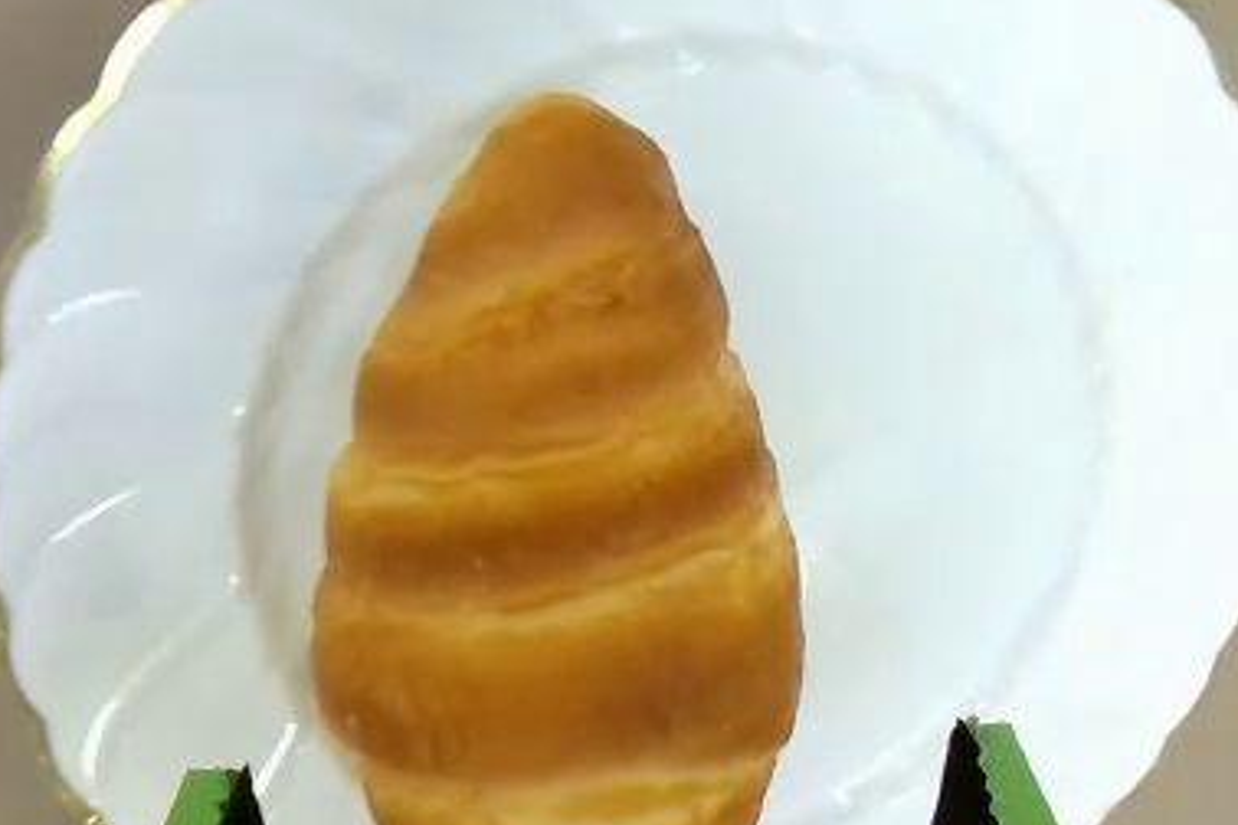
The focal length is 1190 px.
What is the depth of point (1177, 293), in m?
0.183
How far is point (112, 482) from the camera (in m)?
0.165
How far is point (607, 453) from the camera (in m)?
0.147
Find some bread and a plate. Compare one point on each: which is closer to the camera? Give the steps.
Bread: pixel (555, 620), depth ≈ 14.5 cm
Plate: pixel (961, 155), depth ≈ 17.2 cm
Comparison: 14.5 < 17.2
Closer to the camera: bread
